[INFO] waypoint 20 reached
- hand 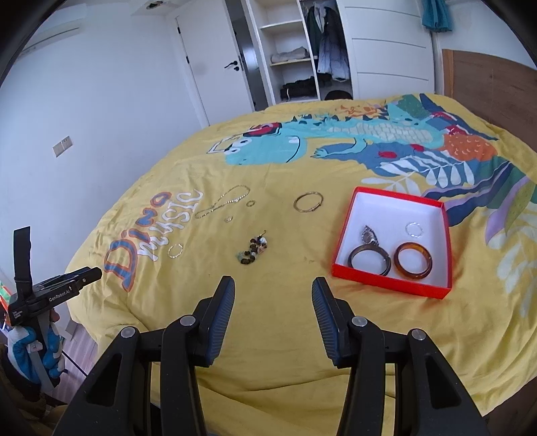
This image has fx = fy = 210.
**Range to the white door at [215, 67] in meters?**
Looks like 1.614 metres.

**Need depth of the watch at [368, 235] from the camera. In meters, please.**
About 0.361 metres from the camera.

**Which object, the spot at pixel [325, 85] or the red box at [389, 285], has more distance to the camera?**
The more distant is the spot at pixel [325, 85].

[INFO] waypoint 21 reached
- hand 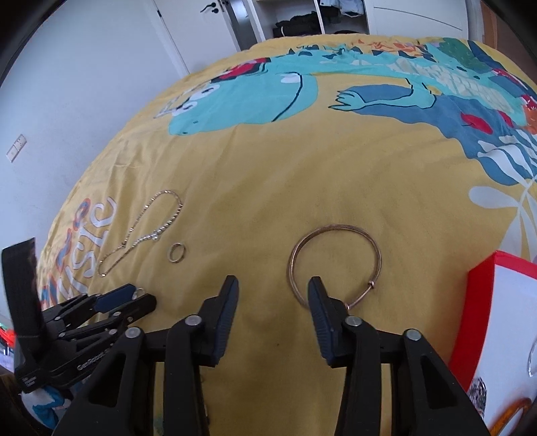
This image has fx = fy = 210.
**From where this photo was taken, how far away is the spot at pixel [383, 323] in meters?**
Looks like 0.111 metres.

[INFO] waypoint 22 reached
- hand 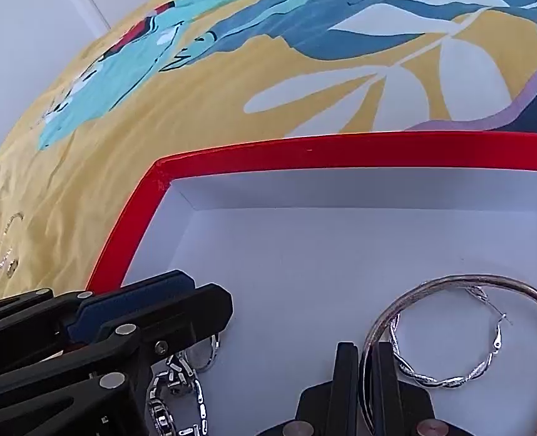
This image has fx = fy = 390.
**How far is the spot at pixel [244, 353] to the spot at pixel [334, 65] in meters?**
That's roughly 0.174 metres.

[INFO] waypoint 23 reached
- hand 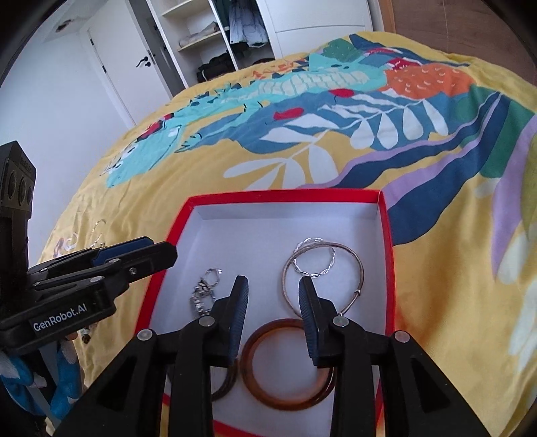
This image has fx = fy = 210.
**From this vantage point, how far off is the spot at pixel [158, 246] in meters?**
Looks like 0.125 metres.

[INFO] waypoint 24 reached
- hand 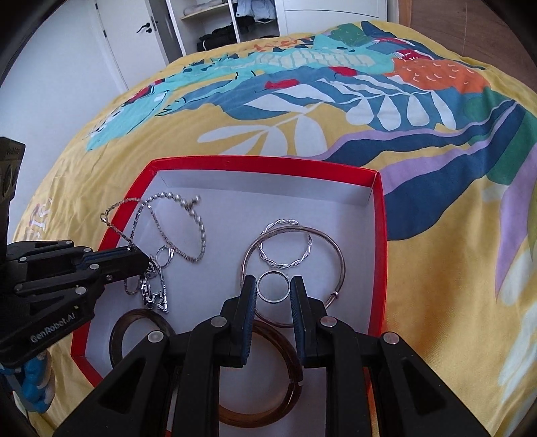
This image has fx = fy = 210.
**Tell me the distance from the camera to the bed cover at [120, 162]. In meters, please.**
About 0.259 metres.

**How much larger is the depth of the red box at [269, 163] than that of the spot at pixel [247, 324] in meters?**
by 0.065 metres

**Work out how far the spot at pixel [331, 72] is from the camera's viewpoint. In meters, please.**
The camera is 0.304 metres from the spot at pixel [331, 72].

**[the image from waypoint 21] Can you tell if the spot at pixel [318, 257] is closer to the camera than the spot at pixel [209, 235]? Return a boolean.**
True

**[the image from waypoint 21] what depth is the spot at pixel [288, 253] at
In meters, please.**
It's about 0.156 metres away.

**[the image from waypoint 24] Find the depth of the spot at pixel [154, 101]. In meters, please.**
That's 0.403 metres.

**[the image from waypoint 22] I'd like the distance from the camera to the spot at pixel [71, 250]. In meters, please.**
0.265 metres.

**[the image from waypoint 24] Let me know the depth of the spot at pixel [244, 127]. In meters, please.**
0.227 metres, roughly.

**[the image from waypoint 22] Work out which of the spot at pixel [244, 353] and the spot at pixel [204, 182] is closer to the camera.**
The spot at pixel [244, 353] is the nearer one.

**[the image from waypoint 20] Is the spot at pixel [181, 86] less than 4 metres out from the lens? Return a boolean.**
True

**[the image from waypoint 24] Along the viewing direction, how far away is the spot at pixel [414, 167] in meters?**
Approximately 0.152 metres.

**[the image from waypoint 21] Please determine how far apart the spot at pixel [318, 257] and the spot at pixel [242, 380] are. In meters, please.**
Somewhere around 0.105 metres.

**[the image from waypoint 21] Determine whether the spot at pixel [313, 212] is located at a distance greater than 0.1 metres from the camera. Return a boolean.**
True

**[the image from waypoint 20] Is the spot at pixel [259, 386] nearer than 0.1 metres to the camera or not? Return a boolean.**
False

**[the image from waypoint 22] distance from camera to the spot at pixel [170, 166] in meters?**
0.183 metres.

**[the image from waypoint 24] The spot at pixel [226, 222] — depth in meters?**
The camera is 0.164 metres from the spot at pixel [226, 222].

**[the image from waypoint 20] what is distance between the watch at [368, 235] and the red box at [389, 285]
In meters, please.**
The distance is about 0.117 metres.

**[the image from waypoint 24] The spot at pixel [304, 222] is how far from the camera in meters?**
Roughly 0.153 metres.

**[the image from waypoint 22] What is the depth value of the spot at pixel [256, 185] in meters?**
It's roughly 0.169 metres from the lens.

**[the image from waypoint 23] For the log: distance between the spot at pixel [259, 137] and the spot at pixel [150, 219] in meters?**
Just about 0.222 metres.

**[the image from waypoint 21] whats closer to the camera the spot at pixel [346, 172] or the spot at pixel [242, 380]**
The spot at pixel [242, 380] is closer.

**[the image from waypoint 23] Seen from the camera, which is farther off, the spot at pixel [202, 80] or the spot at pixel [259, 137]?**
The spot at pixel [202, 80] is further away.

